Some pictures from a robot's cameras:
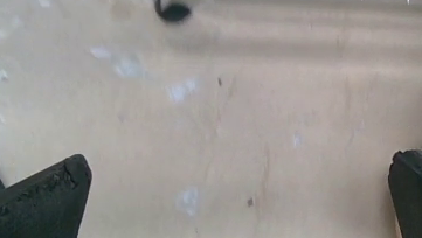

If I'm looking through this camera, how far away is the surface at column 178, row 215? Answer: 12.8 in or so.
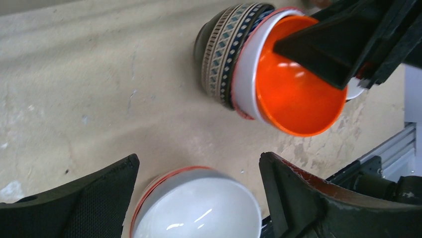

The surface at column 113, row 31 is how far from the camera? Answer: The depth is 8.4 in.
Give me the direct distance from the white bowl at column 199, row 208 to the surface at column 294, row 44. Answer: Close to 7.0 in.
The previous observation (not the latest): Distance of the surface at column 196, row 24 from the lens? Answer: Roughly 12.9 in from the viewpoint.
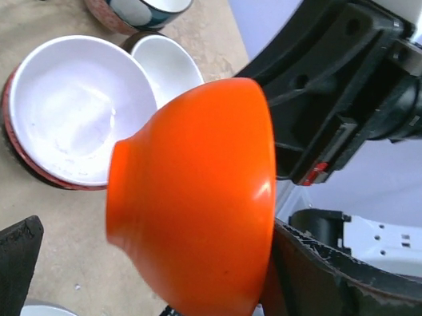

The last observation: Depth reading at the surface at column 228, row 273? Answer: That's 4.6 in.
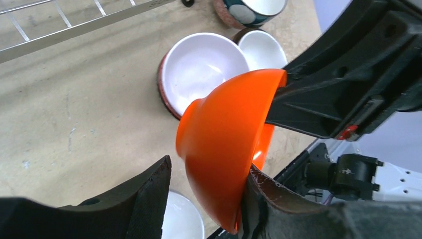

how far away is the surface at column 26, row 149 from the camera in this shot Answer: About 9.3 in from the camera.
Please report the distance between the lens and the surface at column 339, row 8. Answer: It's roughly 22.5 in from the lens.
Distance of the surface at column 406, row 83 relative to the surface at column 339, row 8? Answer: Straight line: 21.7 in.
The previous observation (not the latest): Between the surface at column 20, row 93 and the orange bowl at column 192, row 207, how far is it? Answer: It comes to 7.0 in.
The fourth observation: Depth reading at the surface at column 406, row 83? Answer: About 5.6 in from the camera.
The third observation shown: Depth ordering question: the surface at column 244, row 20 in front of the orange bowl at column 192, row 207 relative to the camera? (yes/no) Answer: No.
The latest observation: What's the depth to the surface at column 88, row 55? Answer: Maybe 10.8 in.
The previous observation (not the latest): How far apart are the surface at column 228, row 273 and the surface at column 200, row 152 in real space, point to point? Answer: About 1.7 in, straight-line.
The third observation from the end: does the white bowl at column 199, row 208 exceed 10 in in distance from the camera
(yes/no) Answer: No.
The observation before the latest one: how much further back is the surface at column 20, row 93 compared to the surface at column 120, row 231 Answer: 3.6 in.
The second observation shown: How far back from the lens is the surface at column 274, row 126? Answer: Roughly 7.4 in.
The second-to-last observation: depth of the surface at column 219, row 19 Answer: Maybe 24.6 in.
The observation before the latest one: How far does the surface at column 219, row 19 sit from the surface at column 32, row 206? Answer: Approximately 18.9 in.
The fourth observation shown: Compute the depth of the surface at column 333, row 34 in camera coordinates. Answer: Maybe 6.3 in.
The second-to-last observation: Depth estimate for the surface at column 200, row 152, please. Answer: Estimated at 4.6 in.
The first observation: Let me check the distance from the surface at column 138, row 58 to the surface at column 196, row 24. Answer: ~1.7 in
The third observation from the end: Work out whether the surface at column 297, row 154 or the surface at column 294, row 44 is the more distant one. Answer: I think the surface at column 297, row 154.
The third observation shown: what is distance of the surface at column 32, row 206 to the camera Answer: Approximately 11.2 in.
